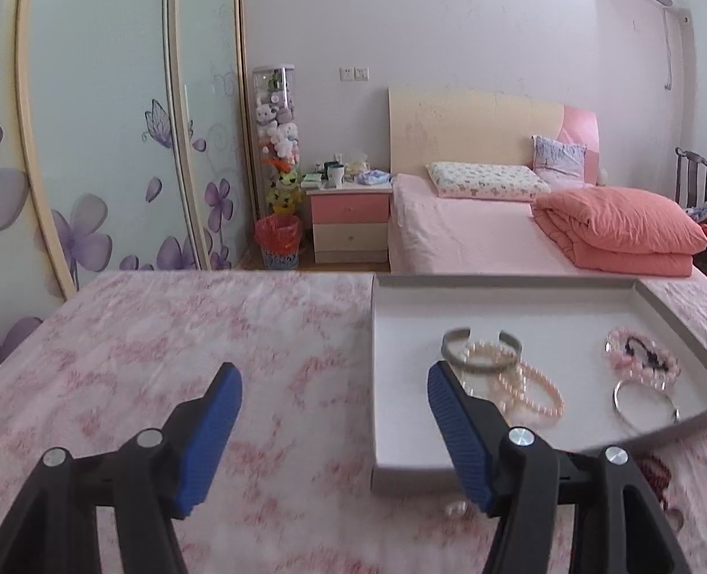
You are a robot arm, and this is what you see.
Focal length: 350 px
Prompt: Is the silver cuff at (479, 352) at a shallower depth than the pink bed at (537, 229)? Write 1 for yes and 0 for no.
Response: 1

Prompt: Along the viewing direction, how far away is the spot at (349, 194)? [feet]
Response: 6.1

Prompt: Distance from camera: which is greater, the nightstand at (350, 218) or the grey tray at (508, 284)?
Response: nightstand

Prompt: Depth of the spot at (524, 261) from the viewer? [feet]
Response: 3.7

Prompt: Range to the spot at (557, 55)? [feet]
Response: 5.5

Prompt: Which is the more faraway one, the spot at (424, 40) or the spot at (58, 438)?
Response: spot at (424, 40)

Prompt: please estimate depth for the spot at (236, 73)
[feet]
Response: 5.7

